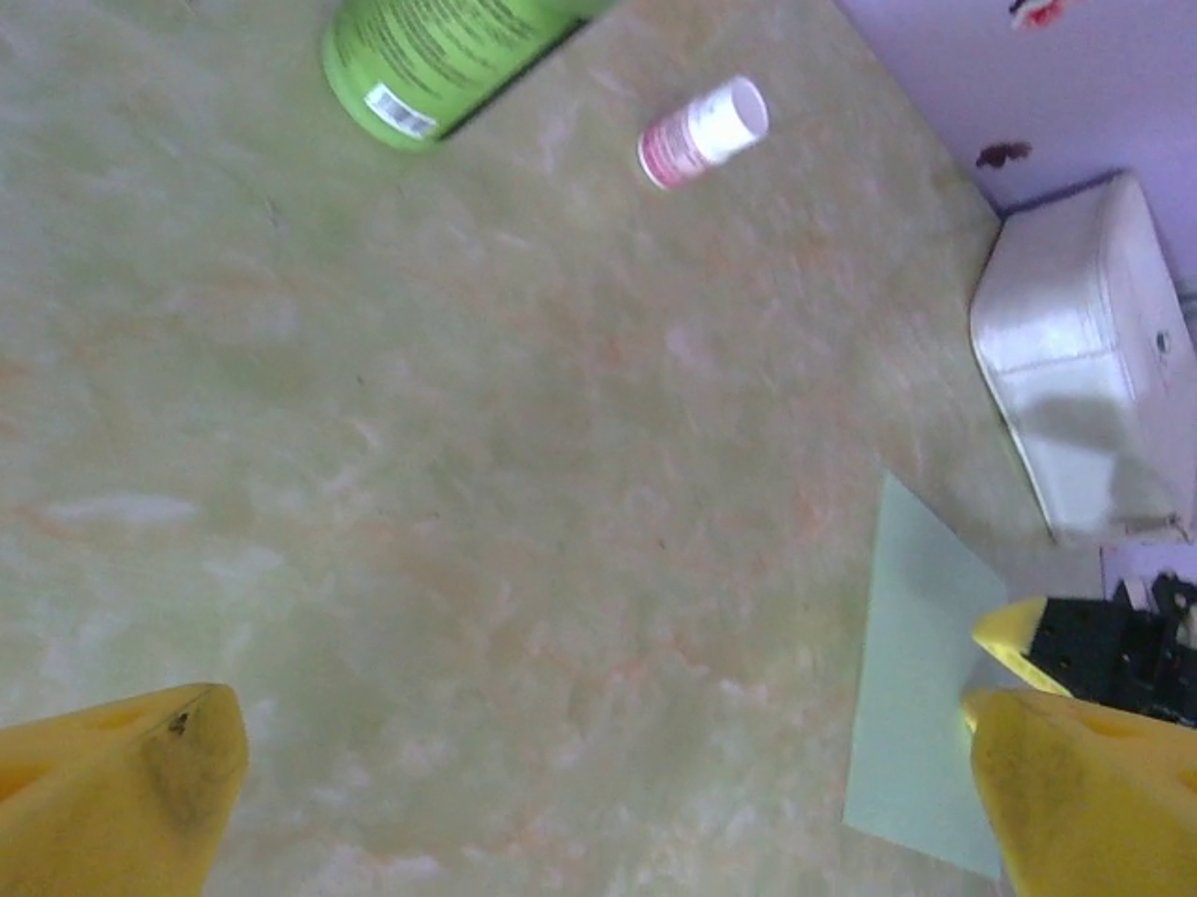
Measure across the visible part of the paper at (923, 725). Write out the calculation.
Actual size: about 19.7 cm
Opposite edges: (921, 851), (928, 511)
Size in pixels = sqrt((928 - 921)^2 + (851 - 511)^2) = 340 px
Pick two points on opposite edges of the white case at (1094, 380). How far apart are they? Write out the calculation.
Actual size: about 28.0 cm
Opposite edges: (1038, 207), (1143, 531)
Size in pixels = sqrt((1143 - 1038)^2 + (531 - 207)^2) = 341 px
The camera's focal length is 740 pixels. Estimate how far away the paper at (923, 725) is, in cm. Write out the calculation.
Depth = focal length * actual size / size in pixels = 740 * 19.7 / 340 = 42.9 cm
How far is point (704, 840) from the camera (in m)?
0.289
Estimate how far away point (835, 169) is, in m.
0.452
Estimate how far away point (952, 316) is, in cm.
55.0
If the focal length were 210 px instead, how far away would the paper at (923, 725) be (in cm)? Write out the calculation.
Depth = focal length * actual size / size in pixels = 210 * 19.7 / 340 = 12.2 cm
